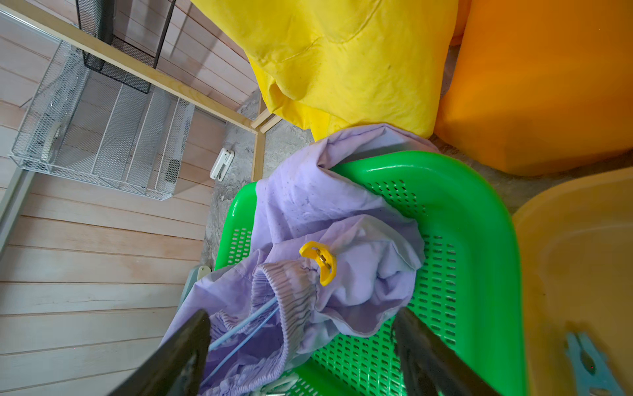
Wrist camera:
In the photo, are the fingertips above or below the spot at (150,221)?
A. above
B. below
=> B
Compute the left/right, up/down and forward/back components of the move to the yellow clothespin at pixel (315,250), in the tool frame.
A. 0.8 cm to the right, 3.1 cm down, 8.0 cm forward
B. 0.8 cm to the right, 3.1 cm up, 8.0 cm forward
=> A
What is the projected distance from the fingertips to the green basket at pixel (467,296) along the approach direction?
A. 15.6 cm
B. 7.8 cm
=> B
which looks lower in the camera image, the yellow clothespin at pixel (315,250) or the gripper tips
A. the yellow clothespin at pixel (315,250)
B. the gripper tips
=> B
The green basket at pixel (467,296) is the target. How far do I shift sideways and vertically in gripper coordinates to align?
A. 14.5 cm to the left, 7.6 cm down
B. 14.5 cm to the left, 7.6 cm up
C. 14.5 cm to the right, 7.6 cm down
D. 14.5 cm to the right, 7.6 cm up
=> C
